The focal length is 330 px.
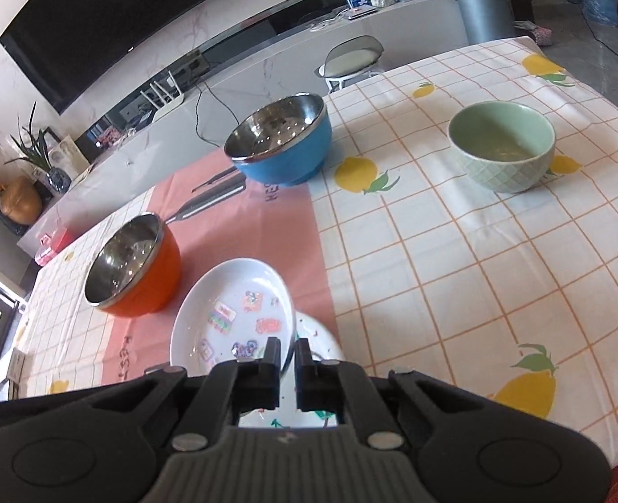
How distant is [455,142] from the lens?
24.8cm

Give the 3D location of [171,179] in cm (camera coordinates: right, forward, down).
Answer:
(-24.9, 56.6, -13.4)

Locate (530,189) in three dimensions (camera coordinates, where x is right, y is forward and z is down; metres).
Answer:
(0.194, 0.242, -0.056)

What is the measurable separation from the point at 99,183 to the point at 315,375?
196.3 cm

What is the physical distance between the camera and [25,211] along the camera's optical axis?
5.414 ft

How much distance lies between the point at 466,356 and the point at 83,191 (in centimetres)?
204.9

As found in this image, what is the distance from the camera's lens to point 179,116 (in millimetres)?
1421

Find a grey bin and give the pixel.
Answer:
(480, 6)

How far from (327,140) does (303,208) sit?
0.263 ft

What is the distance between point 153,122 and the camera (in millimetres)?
1423

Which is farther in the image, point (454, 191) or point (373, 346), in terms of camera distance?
point (454, 191)

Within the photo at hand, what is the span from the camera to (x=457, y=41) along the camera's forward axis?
123.4 centimetres

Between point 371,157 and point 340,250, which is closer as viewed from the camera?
point 340,250

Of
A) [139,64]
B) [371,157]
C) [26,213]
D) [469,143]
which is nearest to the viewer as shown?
[469,143]

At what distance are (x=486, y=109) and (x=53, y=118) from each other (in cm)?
216.8

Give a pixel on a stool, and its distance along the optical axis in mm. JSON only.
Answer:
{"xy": [351, 61], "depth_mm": 1086}

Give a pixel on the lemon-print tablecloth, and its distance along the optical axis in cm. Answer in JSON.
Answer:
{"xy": [472, 278], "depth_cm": 22.3}

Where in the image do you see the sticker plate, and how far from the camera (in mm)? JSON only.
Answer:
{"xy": [231, 314], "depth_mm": 184}

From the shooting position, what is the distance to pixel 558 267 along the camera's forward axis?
0.19 metres

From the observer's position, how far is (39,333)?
47.4 cm

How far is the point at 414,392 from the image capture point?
0.242 ft
